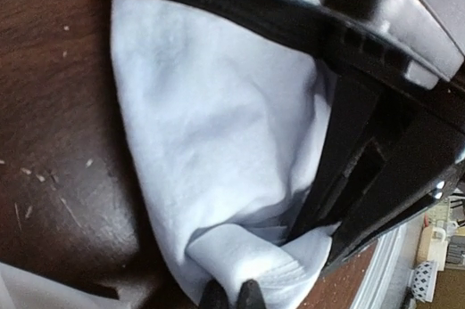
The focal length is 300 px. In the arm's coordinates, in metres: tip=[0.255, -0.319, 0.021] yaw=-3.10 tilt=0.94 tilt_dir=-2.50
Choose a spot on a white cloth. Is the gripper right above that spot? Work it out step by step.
White cloth: at (226, 108)
Going straight down, the gripper lands at: (200, 279)
Error right in the picture ≈ 0.000 m
Error up in the picture ≈ 0.063 m
Picture right, in the arm's axes = (cos(yaw), sin(yaw)) = (cos(-3.10), sin(-3.10)) = (-0.999, -0.042)
Picture up, in the arm's axes = (-sin(yaw), cos(yaw)) = (0.042, -0.999)
Move = error right × picture right + error up × picture up = 0.000 × (-0.999, -0.042) + 0.063 × (0.042, -0.999) = (0.003, -0.063) m
Goal = tip + move = (0.255, -0.319) + (0.003, -0.063) = (0.258, -0.382) m
Distance to move = √(0.003² + (-0.063)²) = 0.063 m
Lined up (within 0.02 m)? 0.063 ≥ 0.02, so no
